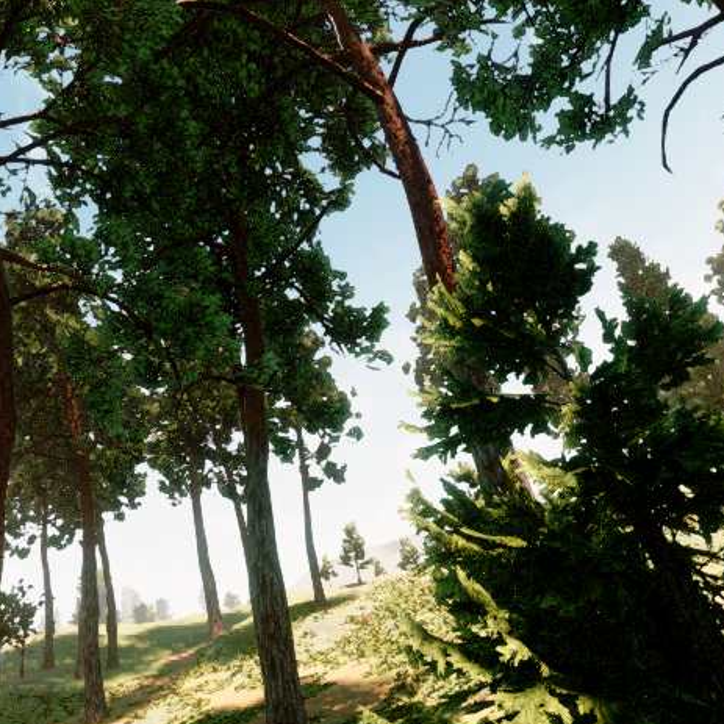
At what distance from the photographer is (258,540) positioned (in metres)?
12.6

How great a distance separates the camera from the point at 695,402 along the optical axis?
2628 inches

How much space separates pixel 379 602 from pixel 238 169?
1030 inches

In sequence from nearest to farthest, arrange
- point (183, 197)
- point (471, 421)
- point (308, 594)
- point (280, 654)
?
point (471, 421) → point (280, 654) → point (183, 197) → point (308, 594)

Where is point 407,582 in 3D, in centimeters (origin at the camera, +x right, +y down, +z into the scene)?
(302, 1453, 3258)

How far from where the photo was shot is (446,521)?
266 centimetres

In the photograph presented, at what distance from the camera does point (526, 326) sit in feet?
11.8

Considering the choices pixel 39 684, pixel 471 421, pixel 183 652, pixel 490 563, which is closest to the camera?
pixel 490 563

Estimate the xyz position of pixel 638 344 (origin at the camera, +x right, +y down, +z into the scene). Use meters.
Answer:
(1.70, -0.10, 3.03)

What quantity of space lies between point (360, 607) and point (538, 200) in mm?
31163

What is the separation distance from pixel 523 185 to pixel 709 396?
51229mm

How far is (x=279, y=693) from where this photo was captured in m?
11.1

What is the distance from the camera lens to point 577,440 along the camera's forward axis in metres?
2.05

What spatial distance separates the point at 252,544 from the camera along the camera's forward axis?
1265cm

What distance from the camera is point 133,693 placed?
27.9 meters

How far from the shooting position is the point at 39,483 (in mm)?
39259

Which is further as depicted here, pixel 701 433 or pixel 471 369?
pixel 471 369

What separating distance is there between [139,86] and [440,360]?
4332 centimetres

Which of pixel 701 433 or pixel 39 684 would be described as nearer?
pixel 701 433

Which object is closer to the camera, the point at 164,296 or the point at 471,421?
the point at 471,421

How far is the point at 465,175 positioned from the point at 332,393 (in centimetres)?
2311

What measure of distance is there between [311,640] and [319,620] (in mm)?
1476

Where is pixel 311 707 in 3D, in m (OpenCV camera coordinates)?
(-1.77, 12.32, 17.61)
